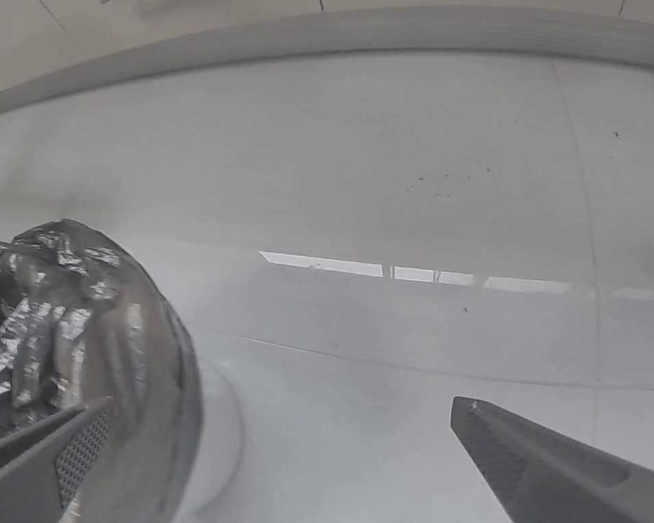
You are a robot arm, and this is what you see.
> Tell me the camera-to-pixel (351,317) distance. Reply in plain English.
Maybe 0.360 meters.
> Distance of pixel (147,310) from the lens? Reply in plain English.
Roughly 0.168 meters from the viewpoint.
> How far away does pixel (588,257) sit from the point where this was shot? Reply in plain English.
Roughly 0.331 meters.
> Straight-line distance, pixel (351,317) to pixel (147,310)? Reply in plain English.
I'd say 0.227 meters.
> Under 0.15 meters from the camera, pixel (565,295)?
No
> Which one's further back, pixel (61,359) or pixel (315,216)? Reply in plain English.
My answer is pixel (315,216).
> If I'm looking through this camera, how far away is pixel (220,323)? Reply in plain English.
It's 0.381 meters away.
